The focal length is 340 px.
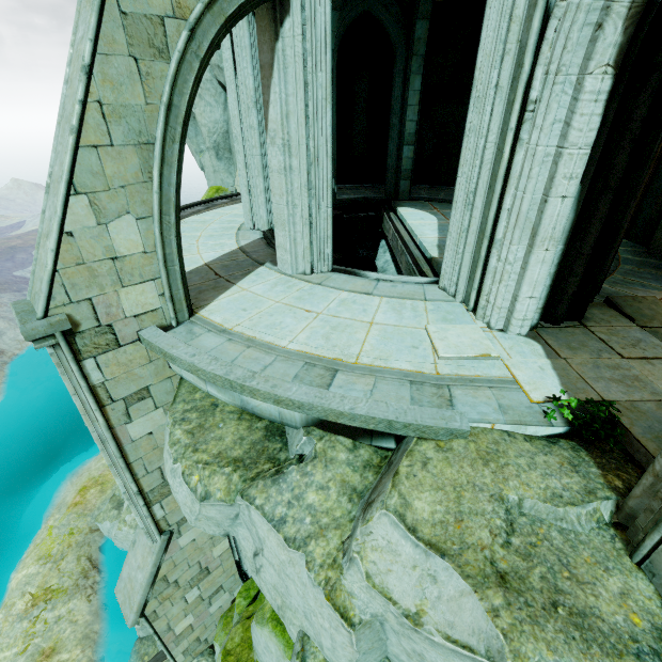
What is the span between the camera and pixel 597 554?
2533 millimetres

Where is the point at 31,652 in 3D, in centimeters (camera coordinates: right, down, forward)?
(-1136, 1221, 1328)

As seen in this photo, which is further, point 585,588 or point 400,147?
point 400,147

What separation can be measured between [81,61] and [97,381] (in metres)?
3.79

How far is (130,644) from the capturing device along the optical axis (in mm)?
14330

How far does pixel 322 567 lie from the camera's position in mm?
3140

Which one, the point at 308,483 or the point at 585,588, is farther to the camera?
the point at 308,483

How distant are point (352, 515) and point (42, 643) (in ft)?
60.1

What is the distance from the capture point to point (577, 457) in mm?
3150

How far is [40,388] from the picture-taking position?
27840mm

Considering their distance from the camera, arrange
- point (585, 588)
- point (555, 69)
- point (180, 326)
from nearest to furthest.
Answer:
point (585, 588)
point (555, 69)
point (180, 326)

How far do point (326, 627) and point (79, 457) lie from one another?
25.1 metres

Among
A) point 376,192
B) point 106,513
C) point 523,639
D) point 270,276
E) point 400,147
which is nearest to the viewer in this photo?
point 523,639

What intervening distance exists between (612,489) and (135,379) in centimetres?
579

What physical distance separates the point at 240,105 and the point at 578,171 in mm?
7541

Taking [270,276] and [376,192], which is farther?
[376,192]

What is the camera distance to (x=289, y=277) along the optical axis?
6.78 metres

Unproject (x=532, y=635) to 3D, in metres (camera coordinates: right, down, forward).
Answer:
(1.22, 1.85, 2.08)

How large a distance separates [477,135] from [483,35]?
115 centimetres

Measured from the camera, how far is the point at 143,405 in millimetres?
5402

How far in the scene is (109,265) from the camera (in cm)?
434

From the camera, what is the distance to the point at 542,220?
13.4ft

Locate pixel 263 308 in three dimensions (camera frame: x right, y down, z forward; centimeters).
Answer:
(-112, -38, 567)
